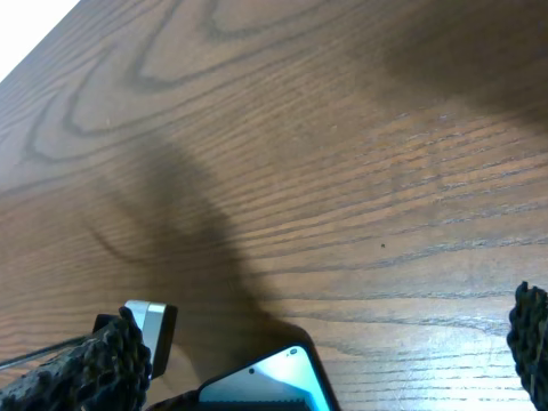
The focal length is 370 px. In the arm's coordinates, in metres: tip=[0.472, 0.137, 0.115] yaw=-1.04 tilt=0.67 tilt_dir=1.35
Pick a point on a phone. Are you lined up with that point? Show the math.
Phone: pixel (281, 383)
Going straight down, the gripper lands at: (427, 270)
Offset right in the image ~ -0.091 m
Offset up in the image ~ -0.080 m
Image right, in the arm's axes = (cos(yaw), sin(yaw)) = (cos(-1.04), sin(-1.04)) = (0.506, -0.862)
Image up, in the arm's axes = (-sin(yaw), cos(yaw)) = (0.862, 0.506)
Move = offset right * image right + offset up * image up = -0.091 * (0.506, -0.862) + (-0.080) * (0.862, 0.506) = (-0.115, 0.038) m
New position = tip + move = (0.472, 0.137) + (-0.115, 0.038) = (0.357, 0.175) m
Distance to move = sqrt((-0.115)**2 + 0.038**2) = 0.121 m
Lined up (within 0.02 m)? 0.121 >= 0.02, so no
